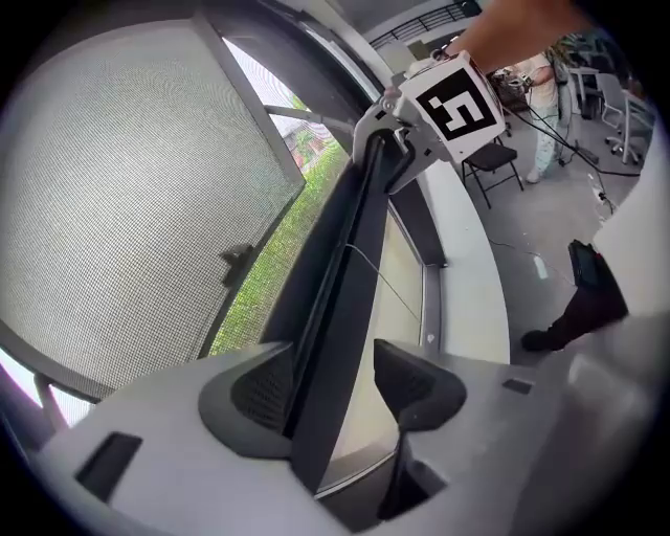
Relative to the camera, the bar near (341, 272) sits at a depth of 6 in.
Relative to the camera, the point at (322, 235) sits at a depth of 6 in.
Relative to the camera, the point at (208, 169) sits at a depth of 11 in.
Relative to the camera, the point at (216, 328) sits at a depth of 12 in.
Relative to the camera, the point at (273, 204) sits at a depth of 19 in.
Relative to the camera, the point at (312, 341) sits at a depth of 5 in.
